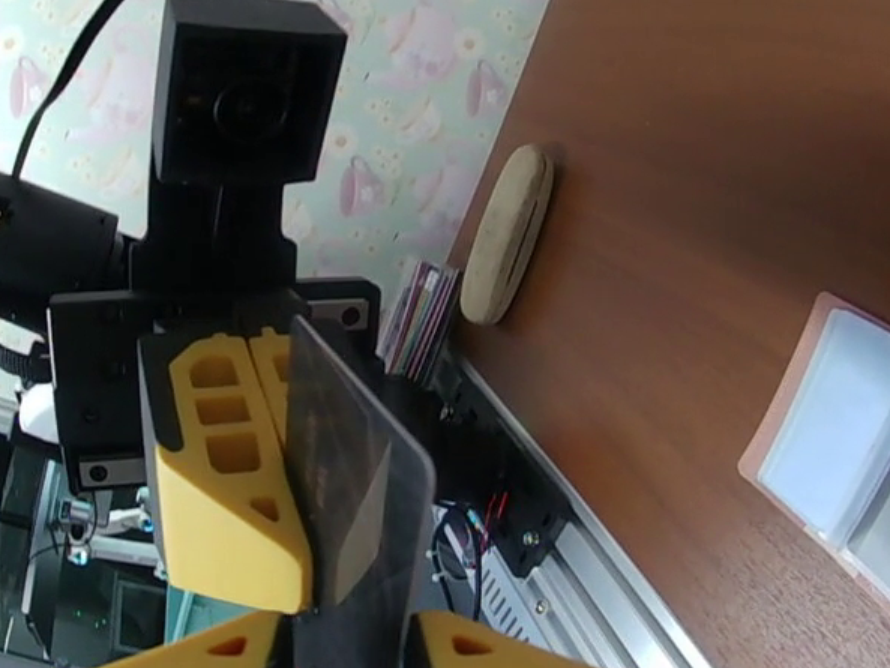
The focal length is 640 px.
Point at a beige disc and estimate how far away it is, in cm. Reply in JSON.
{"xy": [506, 233], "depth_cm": 51.8}
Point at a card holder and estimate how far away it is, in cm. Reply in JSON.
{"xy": [875, 464], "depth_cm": 19.9}
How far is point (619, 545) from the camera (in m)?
0.351
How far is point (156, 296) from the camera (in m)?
0.165
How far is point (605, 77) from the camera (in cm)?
48.8
